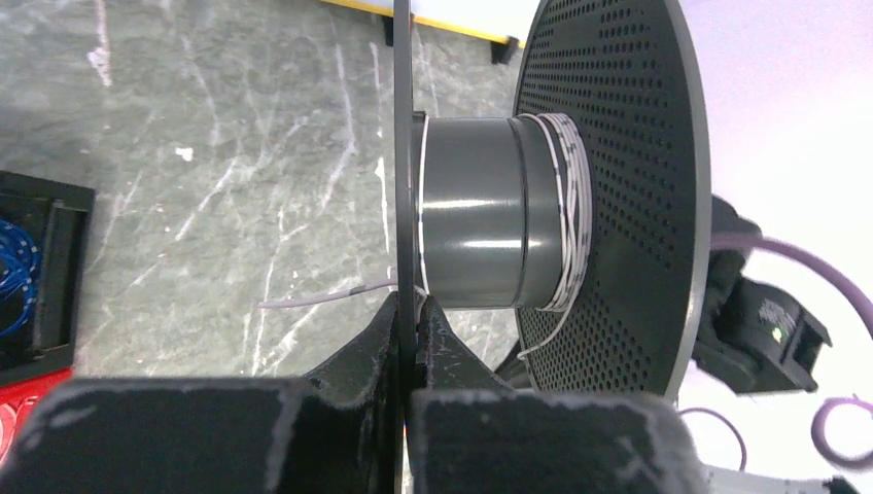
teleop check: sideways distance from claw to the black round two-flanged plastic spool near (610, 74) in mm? 63 right
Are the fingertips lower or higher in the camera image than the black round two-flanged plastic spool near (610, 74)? lower
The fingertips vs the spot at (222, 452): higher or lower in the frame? higher
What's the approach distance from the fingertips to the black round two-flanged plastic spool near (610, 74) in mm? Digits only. 55
